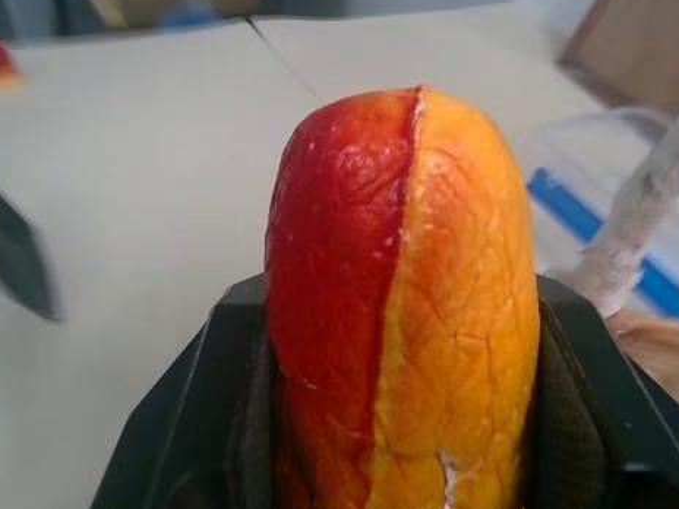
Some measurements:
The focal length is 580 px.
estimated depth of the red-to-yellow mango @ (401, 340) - 6.0 cm
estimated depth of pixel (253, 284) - 7.9 cm
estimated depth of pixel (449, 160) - 6.3 cm
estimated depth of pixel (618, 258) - 19.4 cm
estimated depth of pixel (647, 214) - 17.7 cm
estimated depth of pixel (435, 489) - 6.2 cm
